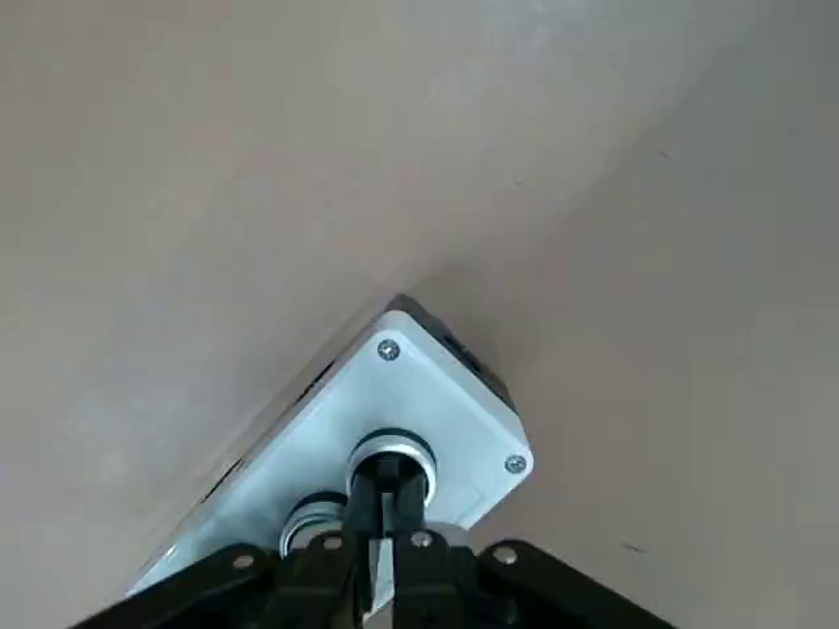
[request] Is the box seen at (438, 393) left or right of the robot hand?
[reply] Right, I think.
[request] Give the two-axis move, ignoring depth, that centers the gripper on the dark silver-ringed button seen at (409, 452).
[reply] Needs 0.005m to the right and 0.012m up to point at the dark silver-ringed button seen at (409, 452).
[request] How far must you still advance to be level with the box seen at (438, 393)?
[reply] 0.011m forward.
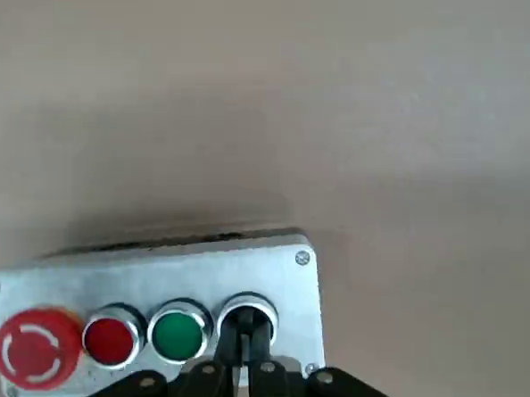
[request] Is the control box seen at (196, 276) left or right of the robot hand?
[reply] Left, I think.
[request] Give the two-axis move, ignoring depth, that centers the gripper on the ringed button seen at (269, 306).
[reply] Needs 0.009m to the right and 0.012m up to point at the ringed button seen at (269, 306).
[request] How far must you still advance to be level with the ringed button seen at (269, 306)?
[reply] 0.007m forward.
